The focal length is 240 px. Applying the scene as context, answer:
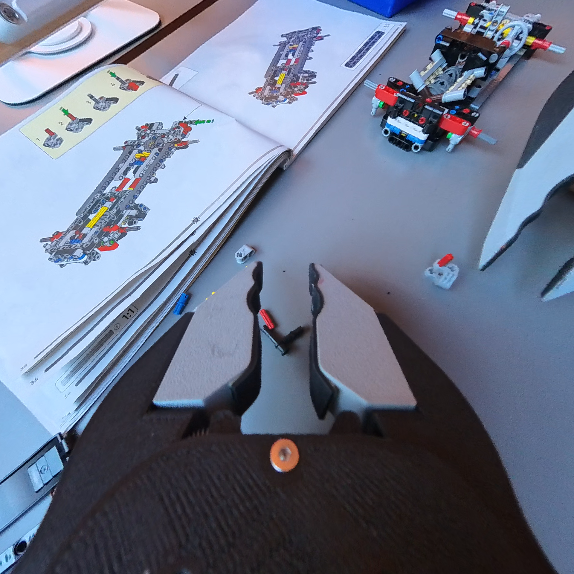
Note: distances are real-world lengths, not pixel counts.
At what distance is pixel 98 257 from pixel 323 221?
0.559ft

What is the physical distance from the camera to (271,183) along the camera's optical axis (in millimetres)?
217

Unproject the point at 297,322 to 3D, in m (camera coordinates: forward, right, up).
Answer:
(0.171, 0.008, -0.025)

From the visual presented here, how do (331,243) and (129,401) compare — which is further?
(331,243)

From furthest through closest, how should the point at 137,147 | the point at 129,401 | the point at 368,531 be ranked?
1. the point at 137,147
2. the point at 129,401
3. the point at 368,531

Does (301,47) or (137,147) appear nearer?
(137,147)

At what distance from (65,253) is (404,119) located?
0.295 metres

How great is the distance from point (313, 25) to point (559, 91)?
0.302 m

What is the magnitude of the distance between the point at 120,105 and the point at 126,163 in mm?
62

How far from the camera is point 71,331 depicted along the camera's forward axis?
143 mm

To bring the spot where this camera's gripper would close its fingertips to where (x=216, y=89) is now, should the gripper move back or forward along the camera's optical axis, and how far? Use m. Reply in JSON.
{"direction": "forward", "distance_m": 0.108}

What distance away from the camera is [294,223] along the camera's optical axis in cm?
20.1

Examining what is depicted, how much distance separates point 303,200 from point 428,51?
26.1cm

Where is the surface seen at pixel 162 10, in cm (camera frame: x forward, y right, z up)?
(33.8, -17.5, 38.9)

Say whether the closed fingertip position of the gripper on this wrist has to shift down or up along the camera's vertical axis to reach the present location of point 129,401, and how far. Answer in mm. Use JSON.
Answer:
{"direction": "down", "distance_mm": 45}

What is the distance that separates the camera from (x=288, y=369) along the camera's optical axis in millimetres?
159

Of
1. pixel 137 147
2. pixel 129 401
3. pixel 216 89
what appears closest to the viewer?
pixel 129 401

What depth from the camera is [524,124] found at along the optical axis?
234 millimetres

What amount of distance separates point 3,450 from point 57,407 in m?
0.038

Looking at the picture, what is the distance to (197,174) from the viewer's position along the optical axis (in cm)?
19.8

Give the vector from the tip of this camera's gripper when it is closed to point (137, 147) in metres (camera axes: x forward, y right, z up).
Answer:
(0.058, -0.130, 0.107)

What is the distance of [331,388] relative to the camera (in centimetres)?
6.8

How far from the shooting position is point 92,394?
0.155 meters

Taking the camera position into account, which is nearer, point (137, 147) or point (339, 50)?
point (137, 147)

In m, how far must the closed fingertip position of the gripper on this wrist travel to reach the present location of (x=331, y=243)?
0.058

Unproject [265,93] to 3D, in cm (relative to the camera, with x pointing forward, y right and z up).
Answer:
(25.6, -2.2, 20.5)

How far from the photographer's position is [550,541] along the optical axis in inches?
4.86
